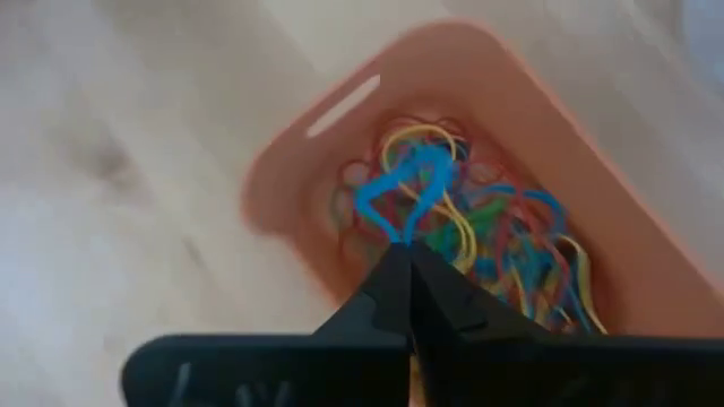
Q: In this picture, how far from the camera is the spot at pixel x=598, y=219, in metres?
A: That's 0.184 m.
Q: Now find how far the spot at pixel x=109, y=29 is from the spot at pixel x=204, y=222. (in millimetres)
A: It's about 155 mm.
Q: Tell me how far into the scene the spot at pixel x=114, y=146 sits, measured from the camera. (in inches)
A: Roughly 10.1 in.
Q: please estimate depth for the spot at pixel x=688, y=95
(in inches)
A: It's about 9.0 in away.
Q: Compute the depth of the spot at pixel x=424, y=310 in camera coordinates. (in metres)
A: Depth: 0.073 m.
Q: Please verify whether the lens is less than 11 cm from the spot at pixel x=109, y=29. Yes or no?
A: no
